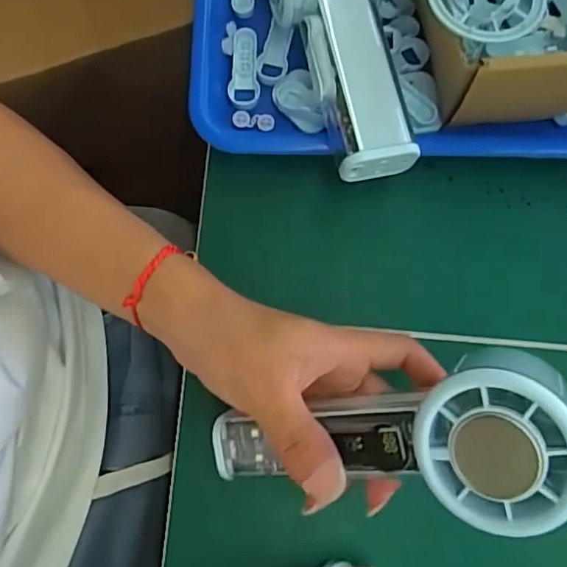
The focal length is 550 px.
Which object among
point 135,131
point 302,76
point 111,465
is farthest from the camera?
point 135,131

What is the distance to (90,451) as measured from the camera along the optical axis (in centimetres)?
35.9

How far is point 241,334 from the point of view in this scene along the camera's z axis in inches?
9.65

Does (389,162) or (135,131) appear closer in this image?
(389,162)

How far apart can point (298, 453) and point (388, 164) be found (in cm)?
14.9

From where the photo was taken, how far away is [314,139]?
0.304m

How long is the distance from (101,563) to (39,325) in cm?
16.3

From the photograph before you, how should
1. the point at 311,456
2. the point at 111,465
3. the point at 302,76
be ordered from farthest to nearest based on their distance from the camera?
the point at 111,465, the point at 302,76, the point at 311,456

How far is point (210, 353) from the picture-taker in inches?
9.77

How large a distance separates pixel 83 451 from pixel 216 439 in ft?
0.426

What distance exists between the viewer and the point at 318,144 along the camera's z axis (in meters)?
0.302

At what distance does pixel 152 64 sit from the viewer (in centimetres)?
56.3

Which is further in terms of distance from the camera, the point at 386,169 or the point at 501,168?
the point at 501,168

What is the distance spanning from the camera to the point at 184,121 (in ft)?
2.034

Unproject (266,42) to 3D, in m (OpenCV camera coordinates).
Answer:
(-0.011, -0.149, 0.325)

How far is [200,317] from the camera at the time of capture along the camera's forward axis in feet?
0.831

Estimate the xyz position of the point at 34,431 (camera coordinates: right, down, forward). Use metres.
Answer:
(-0.148, 0.087, 0.334)

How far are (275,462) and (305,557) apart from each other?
9.0 cm

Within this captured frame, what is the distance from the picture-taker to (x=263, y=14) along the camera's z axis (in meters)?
0.329

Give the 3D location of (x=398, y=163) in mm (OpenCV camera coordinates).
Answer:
(60, -63, 282)

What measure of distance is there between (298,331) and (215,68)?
173 millimetres

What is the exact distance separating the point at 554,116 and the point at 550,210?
2.17 inches

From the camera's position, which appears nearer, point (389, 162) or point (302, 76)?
point (389, 162)
